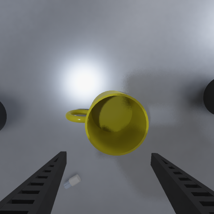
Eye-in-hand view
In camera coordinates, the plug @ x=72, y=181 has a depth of 35.4 cm.
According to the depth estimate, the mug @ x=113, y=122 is 34.9 cm from the camera.
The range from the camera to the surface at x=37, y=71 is 33.4 cm.
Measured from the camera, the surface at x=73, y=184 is 35.5 cm away.
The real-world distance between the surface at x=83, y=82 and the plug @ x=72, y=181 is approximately 20.7 cm.
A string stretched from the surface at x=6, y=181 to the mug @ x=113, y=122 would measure 26.6 cm.
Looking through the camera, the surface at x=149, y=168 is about 36.8 cm away.
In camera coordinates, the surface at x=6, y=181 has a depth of 36.2 cm.
